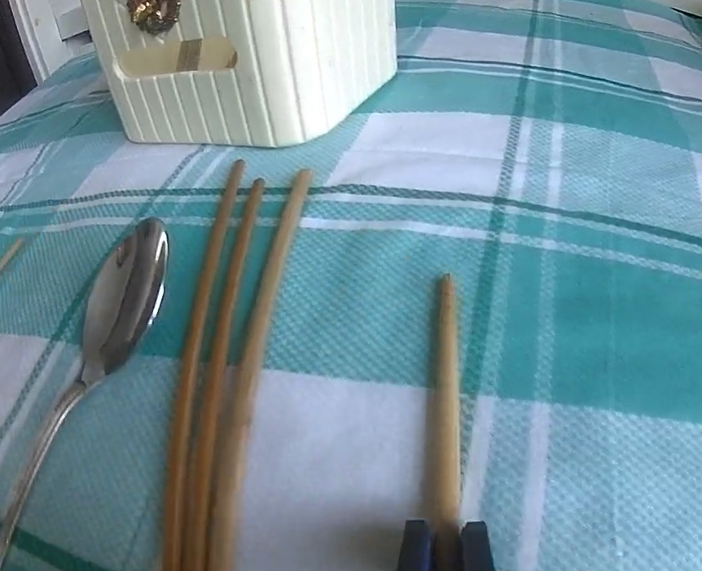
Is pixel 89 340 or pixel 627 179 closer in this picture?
pixel 89 340

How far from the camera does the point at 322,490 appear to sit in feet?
0.425

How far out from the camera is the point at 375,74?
288 millimetres

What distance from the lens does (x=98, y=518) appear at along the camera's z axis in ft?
0.434

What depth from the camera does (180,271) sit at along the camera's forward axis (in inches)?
8.02

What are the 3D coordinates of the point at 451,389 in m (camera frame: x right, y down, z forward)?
(0.030, 0.031, 0.145)

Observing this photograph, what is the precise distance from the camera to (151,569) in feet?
0.392

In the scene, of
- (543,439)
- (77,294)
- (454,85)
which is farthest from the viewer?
(454,85)

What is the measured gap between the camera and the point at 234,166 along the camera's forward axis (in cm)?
25.1

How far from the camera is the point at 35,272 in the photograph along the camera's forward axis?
23.1 cm

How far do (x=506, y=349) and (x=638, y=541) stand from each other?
0.238ft

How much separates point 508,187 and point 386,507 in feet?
0.489

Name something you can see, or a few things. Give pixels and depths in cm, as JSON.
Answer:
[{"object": "cream ribbed utensil holder", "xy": [287, 43], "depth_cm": 22.0}, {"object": "checked tablecloth", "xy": [695, 327], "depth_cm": 14.9}, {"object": "steel spoon", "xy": [125, 312], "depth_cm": 17.1}]

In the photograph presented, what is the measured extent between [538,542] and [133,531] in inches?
4.66

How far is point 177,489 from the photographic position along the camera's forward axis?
0.133 metres

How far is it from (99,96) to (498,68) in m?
0.347

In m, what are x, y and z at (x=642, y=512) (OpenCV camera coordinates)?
(0.079, 0.059, 0.108)

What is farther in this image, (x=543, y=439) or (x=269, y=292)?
(x=269, y=292)
